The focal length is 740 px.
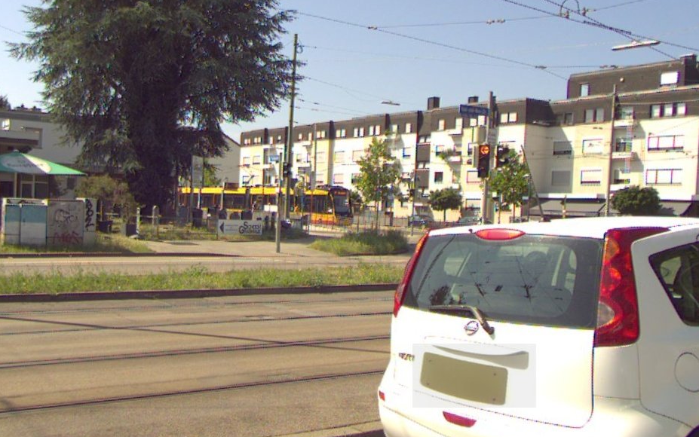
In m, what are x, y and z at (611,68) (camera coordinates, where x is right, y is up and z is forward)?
(24.17, 13.68, 76.66)

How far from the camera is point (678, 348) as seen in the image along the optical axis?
3.61 m

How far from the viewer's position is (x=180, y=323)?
8843 mm

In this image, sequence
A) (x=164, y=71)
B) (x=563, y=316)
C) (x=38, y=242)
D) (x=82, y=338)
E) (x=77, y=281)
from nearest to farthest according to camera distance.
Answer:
(x=563, y=316), (x=82, y=338), (x=77, y=281), (x=38, y=242), (x=164, y=71)

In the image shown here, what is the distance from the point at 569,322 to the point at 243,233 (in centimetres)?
2796

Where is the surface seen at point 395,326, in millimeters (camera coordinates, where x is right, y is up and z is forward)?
(234, -576, 4236)

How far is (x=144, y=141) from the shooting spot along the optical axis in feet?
121

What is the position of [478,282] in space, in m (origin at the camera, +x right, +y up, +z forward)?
(0.69, -0.34, 4.32)

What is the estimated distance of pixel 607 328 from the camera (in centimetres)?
351

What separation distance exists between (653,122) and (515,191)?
14.3 m

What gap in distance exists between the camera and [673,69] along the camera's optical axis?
72.7 meters

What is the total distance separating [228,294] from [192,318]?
255 centimetres

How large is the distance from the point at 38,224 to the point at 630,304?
20.7 metres

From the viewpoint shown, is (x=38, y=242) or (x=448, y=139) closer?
(x=38, y=242)

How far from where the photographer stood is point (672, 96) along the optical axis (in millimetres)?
69548

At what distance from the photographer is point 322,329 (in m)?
9.13

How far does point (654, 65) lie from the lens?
74.1 m

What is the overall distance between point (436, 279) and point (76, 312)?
248 inches

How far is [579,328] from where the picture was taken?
138 inches

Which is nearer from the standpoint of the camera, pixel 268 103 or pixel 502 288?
pixel 502 288

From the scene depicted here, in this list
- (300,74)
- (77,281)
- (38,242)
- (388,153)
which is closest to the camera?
(77,281)

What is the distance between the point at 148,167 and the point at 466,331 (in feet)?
115

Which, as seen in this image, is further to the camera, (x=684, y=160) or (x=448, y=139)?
(x=448, y=139)
